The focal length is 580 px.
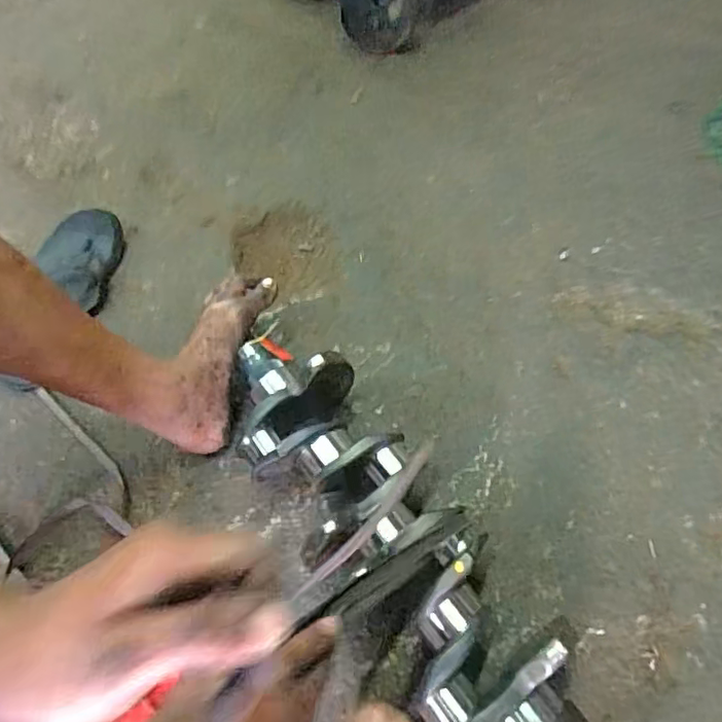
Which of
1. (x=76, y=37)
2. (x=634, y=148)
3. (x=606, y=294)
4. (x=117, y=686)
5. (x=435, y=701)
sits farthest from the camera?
(x=76, y=37)

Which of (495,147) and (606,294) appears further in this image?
(495,147)

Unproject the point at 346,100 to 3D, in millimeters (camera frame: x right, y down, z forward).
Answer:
(-25, -469, 1009)

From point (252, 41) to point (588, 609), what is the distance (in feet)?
3.582

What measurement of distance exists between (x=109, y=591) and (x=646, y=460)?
0.652 m

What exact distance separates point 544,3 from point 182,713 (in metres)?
1.312

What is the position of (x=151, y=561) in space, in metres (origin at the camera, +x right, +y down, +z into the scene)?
(-0.082, 0.078, 0.243)

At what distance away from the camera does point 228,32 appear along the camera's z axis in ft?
3.615

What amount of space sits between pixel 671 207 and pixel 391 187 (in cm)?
44.8

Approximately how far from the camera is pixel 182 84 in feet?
3.526

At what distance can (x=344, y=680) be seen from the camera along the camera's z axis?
0.628m

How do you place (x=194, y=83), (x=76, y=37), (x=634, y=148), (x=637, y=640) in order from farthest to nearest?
1. (x=76, y=37)
2. (x=194, y=83)
3. (x=634, y=148)
4. (x=637, y=640)

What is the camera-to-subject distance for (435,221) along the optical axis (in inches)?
35.03

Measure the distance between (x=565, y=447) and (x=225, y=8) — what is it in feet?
3.448

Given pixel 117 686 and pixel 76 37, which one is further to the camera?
pixel 76 37

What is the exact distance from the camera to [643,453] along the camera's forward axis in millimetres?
714

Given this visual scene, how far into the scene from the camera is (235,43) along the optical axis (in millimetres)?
1090

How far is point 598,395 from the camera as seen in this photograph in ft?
2.459

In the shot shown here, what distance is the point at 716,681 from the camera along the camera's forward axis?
0.610 m

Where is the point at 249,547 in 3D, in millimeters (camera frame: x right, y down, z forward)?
(-46, 77, 253)

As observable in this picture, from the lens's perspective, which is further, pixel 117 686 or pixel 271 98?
pixel 271 98

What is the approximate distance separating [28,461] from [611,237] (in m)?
0.868

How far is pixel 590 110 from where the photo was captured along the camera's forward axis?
3.322 feet
